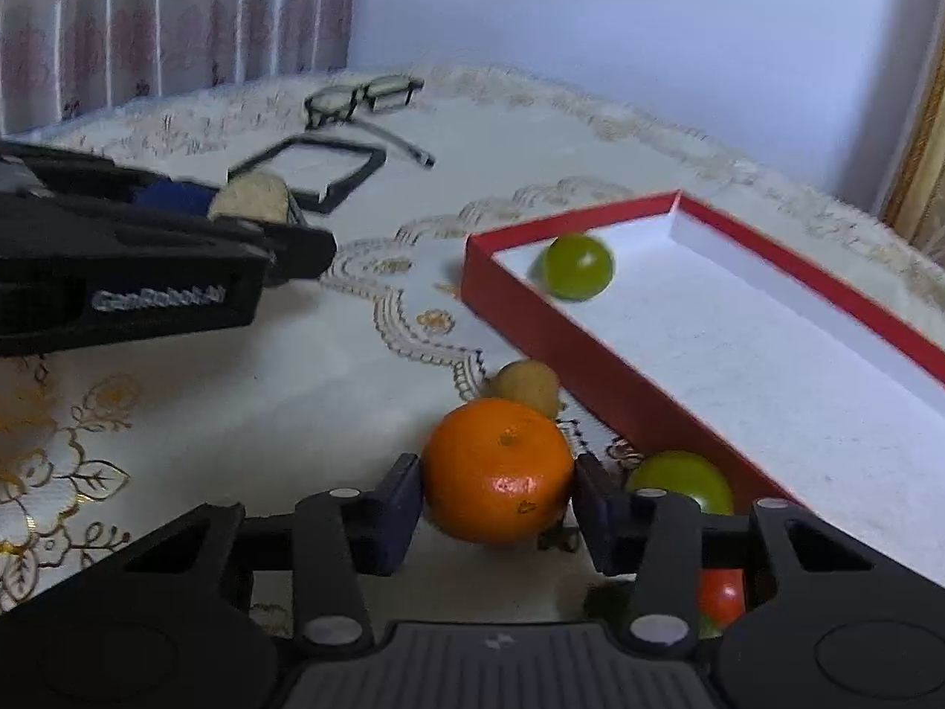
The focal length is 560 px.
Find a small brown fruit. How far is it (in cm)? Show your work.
Position in the image: (524, 387)
Opposite edges: (500, 371), (558, 395)
Size in the image = sqrt((558 - 500)^2 + (395 - 371)^2) = 63 px
Real size: about 2.3 cm
Depth = focal length * real size / size in the image = 560 * 2.3 / 63 = 20.4 cm
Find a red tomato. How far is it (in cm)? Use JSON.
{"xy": [723, 594], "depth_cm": 12.9}
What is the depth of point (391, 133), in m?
0.468
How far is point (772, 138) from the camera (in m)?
0.849
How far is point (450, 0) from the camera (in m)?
1.039
